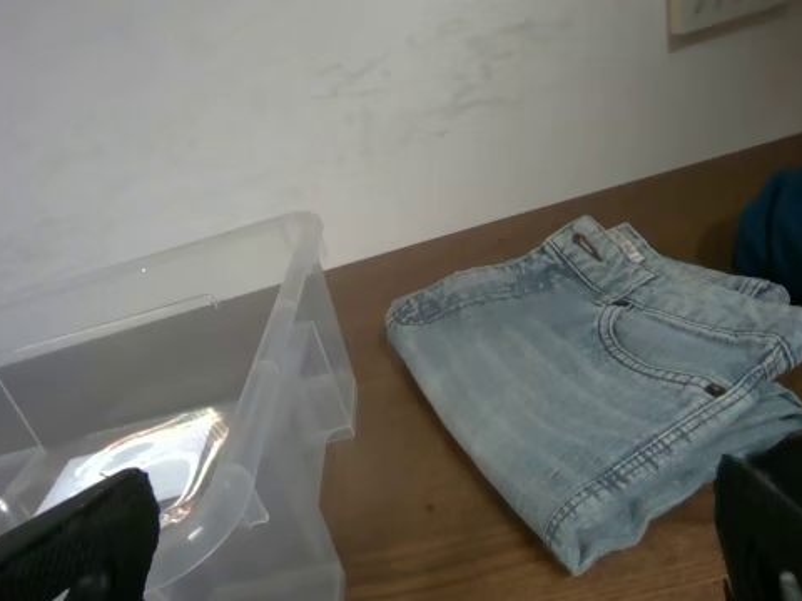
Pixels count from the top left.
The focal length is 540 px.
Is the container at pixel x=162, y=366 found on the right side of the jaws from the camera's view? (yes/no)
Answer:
No
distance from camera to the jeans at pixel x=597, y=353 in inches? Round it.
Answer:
13
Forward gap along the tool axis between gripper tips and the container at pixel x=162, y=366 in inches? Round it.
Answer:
12
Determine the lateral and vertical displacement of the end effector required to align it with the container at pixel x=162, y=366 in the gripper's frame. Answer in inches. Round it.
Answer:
left 8 and down 6
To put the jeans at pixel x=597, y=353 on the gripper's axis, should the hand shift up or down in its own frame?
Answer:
down
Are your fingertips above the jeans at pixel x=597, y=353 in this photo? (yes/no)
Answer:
No
